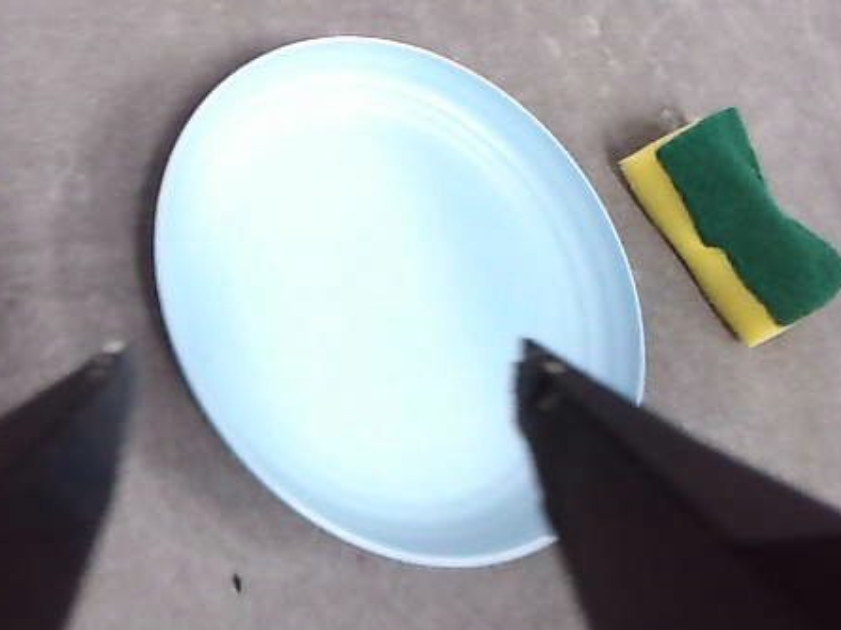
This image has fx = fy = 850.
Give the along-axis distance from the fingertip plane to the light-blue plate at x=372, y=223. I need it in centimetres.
20.8 centimetres in the pointing direction.
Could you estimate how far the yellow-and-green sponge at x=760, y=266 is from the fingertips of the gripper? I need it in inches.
13.4 inches from the fingertips.
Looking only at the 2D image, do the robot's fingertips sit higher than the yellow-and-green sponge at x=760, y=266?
No.
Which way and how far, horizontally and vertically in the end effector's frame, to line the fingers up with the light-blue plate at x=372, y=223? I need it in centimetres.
The alignment correction needed for the light-blue plate at x=372, y=223 in the tool frame is 1.9 centimetres to the right and 6.0 centimetres down.
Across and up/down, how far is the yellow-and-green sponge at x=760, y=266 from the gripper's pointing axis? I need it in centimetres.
Shift 20.4 centimetres to the right and 10.0 centimetres down.
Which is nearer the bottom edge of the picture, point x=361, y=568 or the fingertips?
Point x=361, y=568 is nearer the bottom of the picture than the fingertips.
